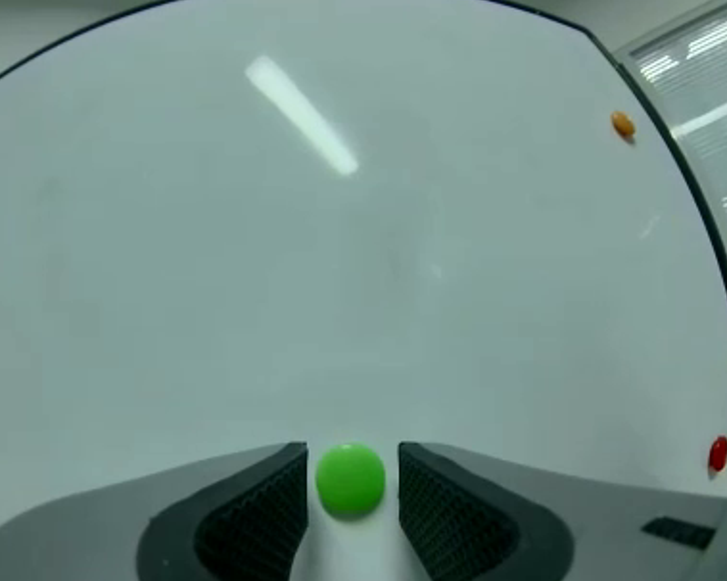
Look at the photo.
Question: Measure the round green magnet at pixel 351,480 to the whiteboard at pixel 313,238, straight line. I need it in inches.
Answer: about 4.6 inches

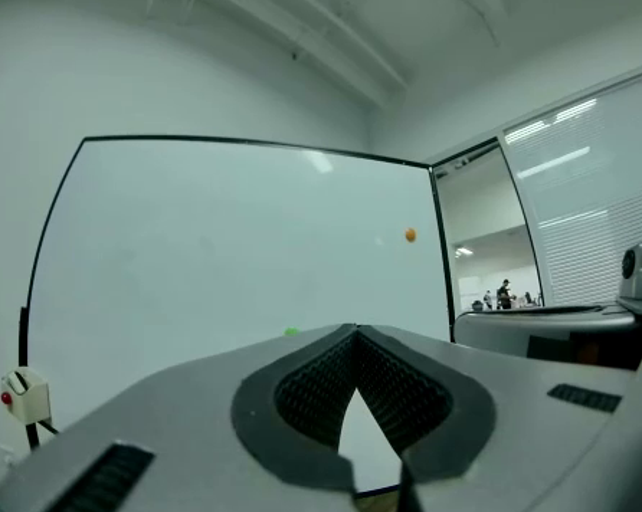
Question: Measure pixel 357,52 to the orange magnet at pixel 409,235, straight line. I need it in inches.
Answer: about 84.4 inches

